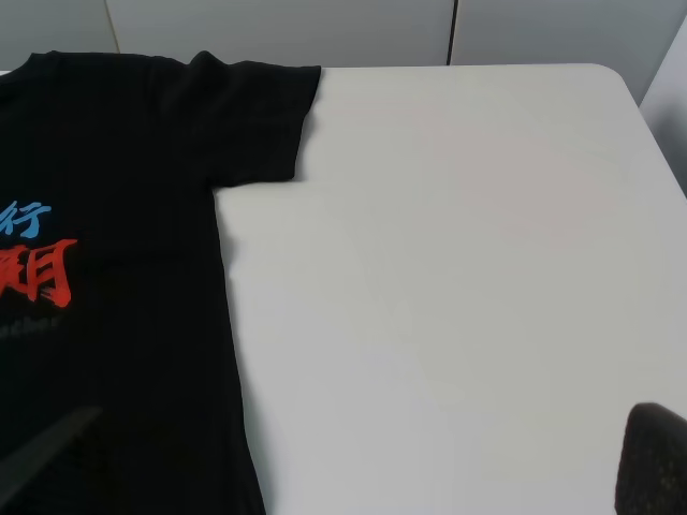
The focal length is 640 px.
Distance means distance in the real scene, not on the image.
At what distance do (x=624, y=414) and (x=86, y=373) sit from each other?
0.337 m

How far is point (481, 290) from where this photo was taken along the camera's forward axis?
46.4 cm

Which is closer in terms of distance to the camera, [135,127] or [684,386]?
[684,386]

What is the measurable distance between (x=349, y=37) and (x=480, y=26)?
144 mm

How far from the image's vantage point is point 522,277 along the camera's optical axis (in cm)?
47.1

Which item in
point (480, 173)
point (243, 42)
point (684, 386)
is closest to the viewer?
point (684, 386)

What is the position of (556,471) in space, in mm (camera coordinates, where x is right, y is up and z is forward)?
(124, -121, 376)

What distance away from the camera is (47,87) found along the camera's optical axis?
62.1 cm

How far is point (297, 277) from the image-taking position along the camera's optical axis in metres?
0.472

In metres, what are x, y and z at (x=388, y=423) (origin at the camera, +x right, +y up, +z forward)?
(0.029, -0.098, 0.395)

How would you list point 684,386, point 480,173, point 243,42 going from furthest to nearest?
point 243,42 → point 480,173 → point 684,386

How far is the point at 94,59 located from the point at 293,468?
47.1 centimetres

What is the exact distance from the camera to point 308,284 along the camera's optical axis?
1.533 feet

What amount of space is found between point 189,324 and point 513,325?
0.725 feet

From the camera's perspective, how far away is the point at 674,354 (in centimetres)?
42.8

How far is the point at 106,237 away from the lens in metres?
0.495

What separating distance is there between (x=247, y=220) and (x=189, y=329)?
0.111 metres

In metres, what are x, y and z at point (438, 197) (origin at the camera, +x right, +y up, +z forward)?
(0.080, 0.052, 0.527)

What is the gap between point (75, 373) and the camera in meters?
0.416

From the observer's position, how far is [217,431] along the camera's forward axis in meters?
0.385

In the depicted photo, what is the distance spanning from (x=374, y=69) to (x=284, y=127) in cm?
12.9

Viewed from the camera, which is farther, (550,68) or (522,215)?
(550,68)

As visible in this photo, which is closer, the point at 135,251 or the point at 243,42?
the point at 135,251
